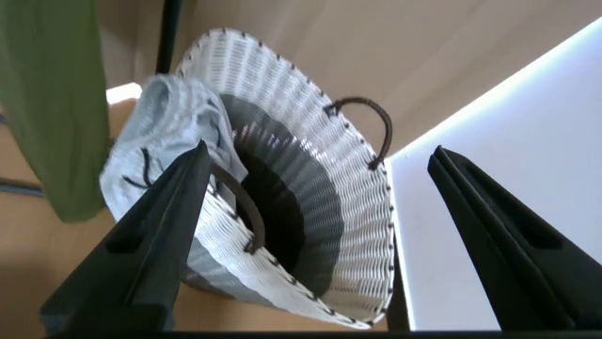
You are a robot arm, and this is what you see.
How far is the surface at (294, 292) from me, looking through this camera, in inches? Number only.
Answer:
16.1
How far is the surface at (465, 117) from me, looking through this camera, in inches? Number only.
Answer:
35.6
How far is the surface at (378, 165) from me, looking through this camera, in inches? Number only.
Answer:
22.2
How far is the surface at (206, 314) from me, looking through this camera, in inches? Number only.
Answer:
26.4
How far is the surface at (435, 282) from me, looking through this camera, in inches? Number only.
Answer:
33.6
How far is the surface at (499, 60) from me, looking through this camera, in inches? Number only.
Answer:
29.9
